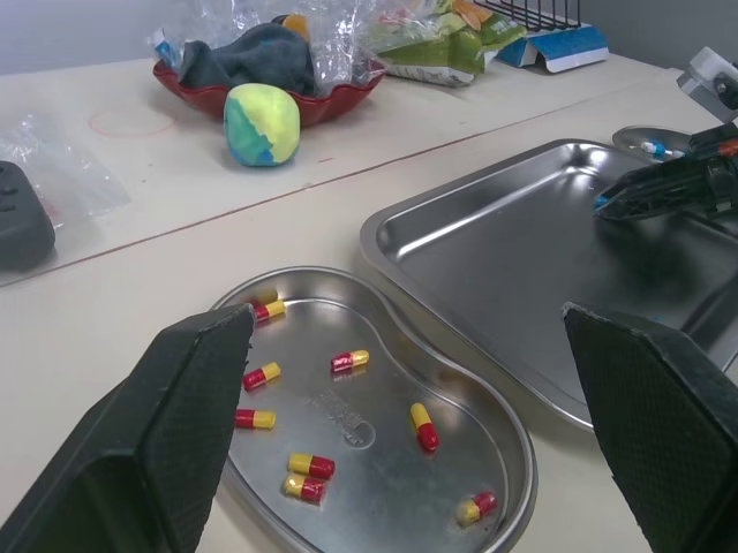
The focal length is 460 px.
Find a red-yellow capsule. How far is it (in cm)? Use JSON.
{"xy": [427, 432], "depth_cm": 20.9}
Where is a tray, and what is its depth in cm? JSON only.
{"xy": [393, 495], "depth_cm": 19.1}
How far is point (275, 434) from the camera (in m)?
0.208
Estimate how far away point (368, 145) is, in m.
0.448
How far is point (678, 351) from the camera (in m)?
0.069
